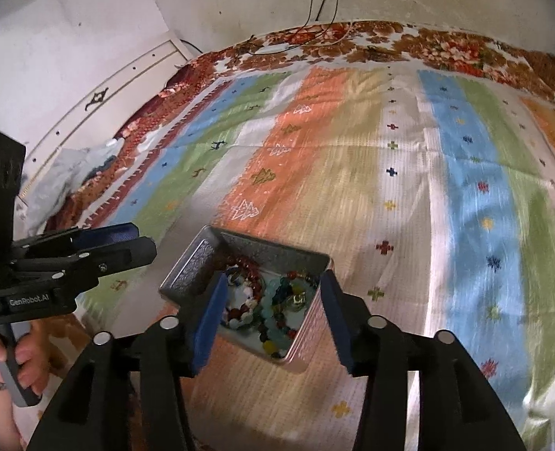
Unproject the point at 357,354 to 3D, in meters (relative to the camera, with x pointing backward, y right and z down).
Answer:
(-0.066, 0.026, 0.042)

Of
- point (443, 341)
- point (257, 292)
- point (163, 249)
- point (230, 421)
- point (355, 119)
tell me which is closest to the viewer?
point (443, 341)

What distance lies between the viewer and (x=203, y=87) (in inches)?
29.96

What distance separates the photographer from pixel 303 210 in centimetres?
30.0

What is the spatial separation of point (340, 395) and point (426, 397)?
0.144 meters

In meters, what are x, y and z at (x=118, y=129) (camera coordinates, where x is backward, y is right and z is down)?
(-0.786, -0.670, -0.398)

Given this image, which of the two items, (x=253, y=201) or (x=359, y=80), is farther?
(x=359, y=80)

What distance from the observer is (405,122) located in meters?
0.343

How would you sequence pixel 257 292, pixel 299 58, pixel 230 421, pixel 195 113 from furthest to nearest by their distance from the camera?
pixel 299 58
pixel 195 113
pixel 257 292
pixel 230 421

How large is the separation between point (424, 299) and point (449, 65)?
0.716 meters

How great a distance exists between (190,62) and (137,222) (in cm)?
101.7

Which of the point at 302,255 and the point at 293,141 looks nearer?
the point at 302,255

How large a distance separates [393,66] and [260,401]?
76.2 cm

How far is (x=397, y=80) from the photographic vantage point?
0.448 meters

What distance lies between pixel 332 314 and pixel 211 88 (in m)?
0.868

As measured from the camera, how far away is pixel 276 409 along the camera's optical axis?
0.539ft

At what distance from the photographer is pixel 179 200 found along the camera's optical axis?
38.1 cm

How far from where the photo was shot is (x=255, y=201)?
0.336 metres

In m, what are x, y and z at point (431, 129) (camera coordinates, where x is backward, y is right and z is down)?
(-0.314, 0.255, -0.157)

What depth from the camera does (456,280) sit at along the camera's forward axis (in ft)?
0.618

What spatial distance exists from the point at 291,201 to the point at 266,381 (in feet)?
0.717

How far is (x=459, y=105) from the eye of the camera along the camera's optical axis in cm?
34.4

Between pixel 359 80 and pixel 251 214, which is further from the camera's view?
pixel 359 80
